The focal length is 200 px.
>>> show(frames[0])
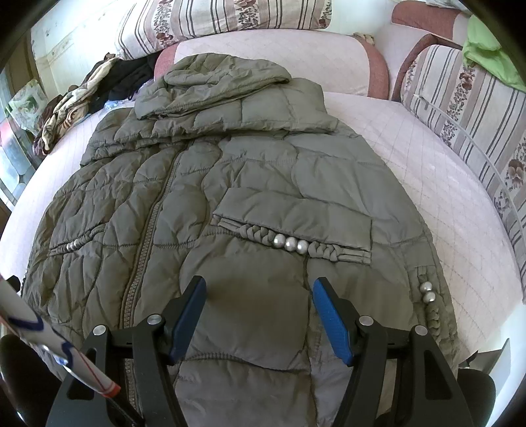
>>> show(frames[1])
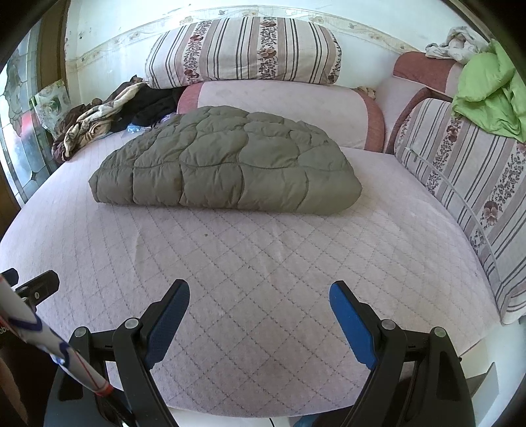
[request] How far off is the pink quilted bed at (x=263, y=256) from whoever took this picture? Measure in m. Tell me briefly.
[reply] Looks like 0.284 m.
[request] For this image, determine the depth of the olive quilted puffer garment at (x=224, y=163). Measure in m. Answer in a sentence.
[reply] It's 0.303 m away.
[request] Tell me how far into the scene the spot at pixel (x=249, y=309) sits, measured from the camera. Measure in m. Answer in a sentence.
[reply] The camera is 0.223 m from the spot at pixel (x=249, y=309).
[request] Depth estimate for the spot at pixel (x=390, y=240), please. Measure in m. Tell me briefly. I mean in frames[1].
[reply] Approximately 0.315 m.
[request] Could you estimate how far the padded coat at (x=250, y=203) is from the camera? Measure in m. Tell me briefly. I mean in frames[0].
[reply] 0.181 m, roughly.
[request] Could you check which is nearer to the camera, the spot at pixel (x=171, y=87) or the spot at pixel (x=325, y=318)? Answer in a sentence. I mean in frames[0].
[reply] It looks like the spot at pixel (x=325, y=318) is nearer.
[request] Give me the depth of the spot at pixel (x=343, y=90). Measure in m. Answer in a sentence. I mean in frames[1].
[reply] I'd say 0.624 m.
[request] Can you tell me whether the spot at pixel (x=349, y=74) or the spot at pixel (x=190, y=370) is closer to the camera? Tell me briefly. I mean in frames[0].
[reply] Looks like the spot at pixel (x=190, y=370).
